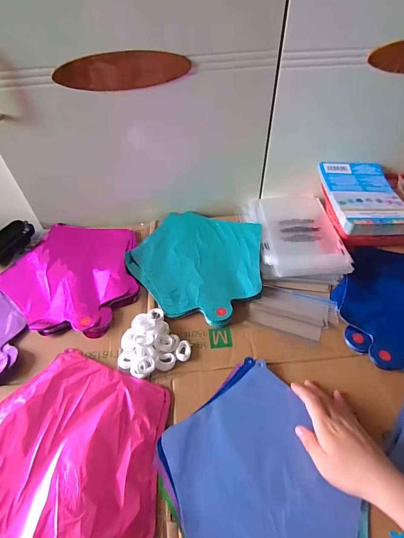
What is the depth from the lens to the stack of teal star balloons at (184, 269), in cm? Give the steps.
Edges: (125, 265), (259, 265)
True size across the line of sight ≈ 23.7 cm
Size in pixels = 259 - 125 = 134 px
Focal length ≈ 320 px
Distance from the camera = focal length * true size / size in pixels = 320 * 23.7 / 134 = 56.6 cm
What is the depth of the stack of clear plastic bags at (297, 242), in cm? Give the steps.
Edges: (243, 207), (351, 272)
True size across the line of sight ≈ 23.5 cm
Size in pixels = sqrt((351 - 243)^2 + (272 - 207)^2) = 126 px
Distance from the camera = focal length * true size / size in pixels = 320 * 23.5 / 126 = 59.7 cm
